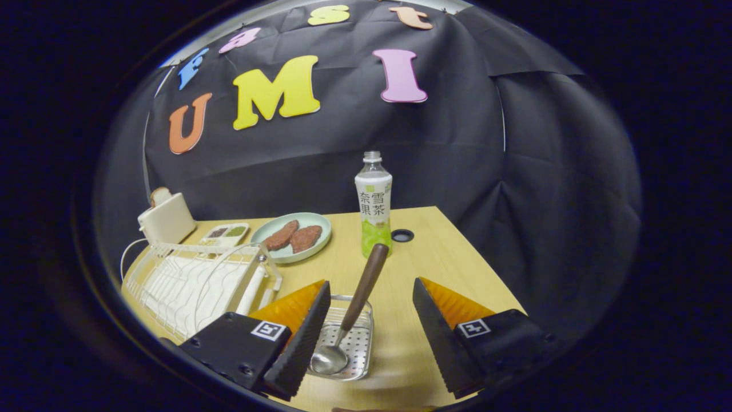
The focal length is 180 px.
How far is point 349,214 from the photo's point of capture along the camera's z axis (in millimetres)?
527

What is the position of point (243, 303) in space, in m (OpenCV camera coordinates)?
(-0.191, 0.159, 0.189)

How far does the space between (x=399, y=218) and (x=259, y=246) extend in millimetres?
353

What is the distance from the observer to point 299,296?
0.364ft

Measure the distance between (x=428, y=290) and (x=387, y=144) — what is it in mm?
538

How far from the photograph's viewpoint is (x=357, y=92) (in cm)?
46.9

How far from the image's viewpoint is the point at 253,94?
1.358 ft

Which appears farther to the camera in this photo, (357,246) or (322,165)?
(322,165)

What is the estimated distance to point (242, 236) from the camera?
15.91 inches

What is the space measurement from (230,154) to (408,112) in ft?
2.165

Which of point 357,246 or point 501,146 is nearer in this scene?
point 357,246

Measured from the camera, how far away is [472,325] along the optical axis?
0.062 m

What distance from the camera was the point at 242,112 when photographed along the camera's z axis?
44.1 cm

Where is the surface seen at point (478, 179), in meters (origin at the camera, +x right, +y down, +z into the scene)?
(0.412, -0.136, 0.614)

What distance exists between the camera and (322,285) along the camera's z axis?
132 mm

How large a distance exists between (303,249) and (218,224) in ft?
1.577

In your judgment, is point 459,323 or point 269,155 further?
point 269,155

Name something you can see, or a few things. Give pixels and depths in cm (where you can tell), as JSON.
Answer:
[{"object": "spoon", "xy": [350, 313]}, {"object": "wooden table", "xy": [440, 269], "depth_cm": 29.3}, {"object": "toaster", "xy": [167, 217]}, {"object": "bottle", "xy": [373, 206], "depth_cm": 28.2}, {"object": "perforated metal basket", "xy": [361, 349]}, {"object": "white dish rack", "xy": [194, 281]}]
